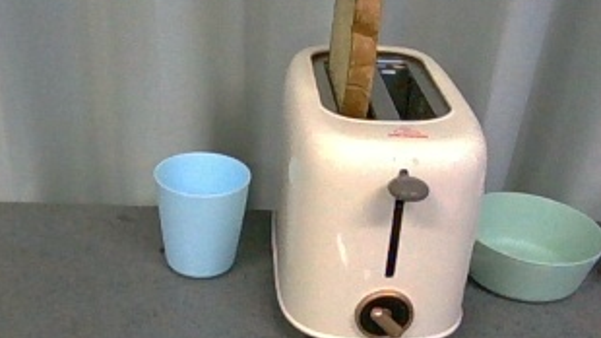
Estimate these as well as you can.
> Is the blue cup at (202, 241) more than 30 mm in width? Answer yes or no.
Yes
